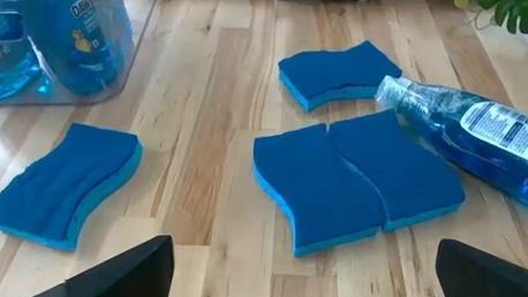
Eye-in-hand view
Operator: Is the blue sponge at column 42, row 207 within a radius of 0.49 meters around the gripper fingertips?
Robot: yes
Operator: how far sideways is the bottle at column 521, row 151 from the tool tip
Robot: Maybe 0.161 meters right.
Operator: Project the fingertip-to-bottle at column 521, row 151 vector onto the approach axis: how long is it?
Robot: The bottle at column 521, row 151: 0.161 meters.
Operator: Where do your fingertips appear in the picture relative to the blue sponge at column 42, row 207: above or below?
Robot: The fingertips appear below the blue sponge at column 42, row 207 in the picture.
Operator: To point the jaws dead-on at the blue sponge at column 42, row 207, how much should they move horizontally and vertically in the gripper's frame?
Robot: Move 0.180 meters left and 0.044 meters down.
